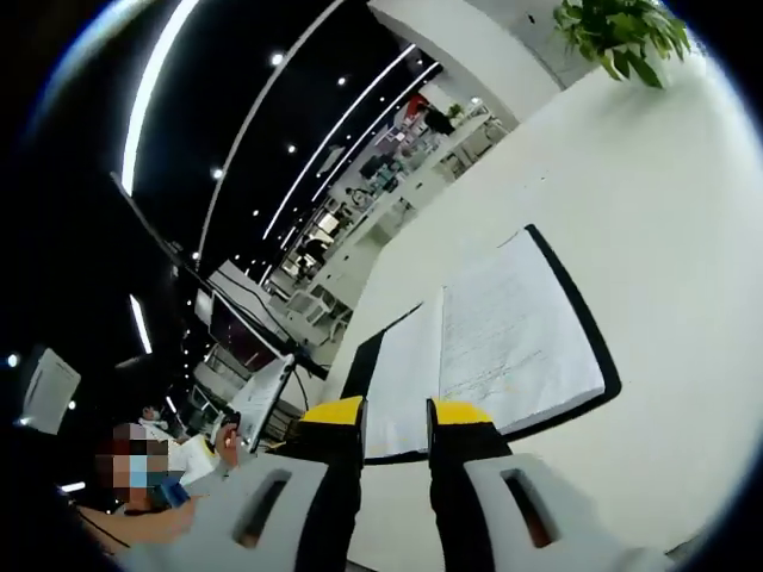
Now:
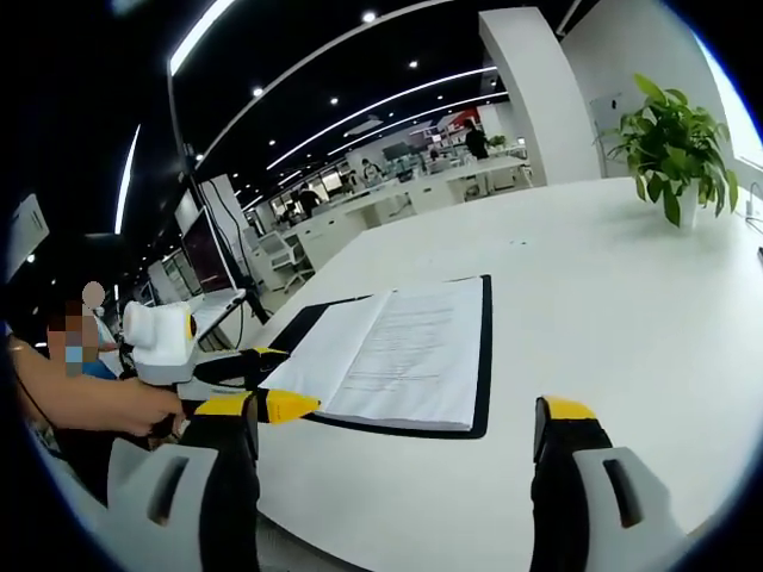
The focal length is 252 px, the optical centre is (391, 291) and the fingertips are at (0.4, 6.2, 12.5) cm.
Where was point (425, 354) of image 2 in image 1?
[514, 334]
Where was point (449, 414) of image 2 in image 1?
[578, 384]
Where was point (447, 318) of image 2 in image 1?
[516, 286]
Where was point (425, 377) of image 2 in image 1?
[528, 358]
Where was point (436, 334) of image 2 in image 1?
[514, 307]
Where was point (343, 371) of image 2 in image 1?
[435, 393]
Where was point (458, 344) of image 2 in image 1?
[544, 307]
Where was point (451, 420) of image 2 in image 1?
[584, 389]
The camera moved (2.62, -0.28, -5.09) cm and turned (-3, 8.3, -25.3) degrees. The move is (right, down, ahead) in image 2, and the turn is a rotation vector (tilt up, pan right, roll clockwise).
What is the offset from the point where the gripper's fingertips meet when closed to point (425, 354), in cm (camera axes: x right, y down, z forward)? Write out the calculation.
Match in image 1: (514, 334)
Lens distortion: too large to triangulate
Depth by eye ≈ 32.3 cm
Right of the camera ≈ 4.4 cm
Down from the camera ≈ 8.3 cm
From the fingertips = (right, down, depth) - fingertips = (4.4, 8.3, 32.3) - (0.4, 6.2, 12.5) = (4.0, 2.1, 19.8) cm
Between the fingers? no
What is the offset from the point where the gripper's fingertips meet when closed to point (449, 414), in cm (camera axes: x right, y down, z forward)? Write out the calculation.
Match in image 1: (578, 384)
Lens distortion: too large to triangulate
Depth by eye ≈ 23.0 cm
Right of the camera ≈ 5.8 cm
Down from the camera ≈ 12.5 cm
From the fingertips = (right, down, depth) - fingertips = (5.8, 12.5, 23.0) - (0.4, 6.2, 12.5) = (5.4, 6.3, 10.5) cm
Between the fingers? no
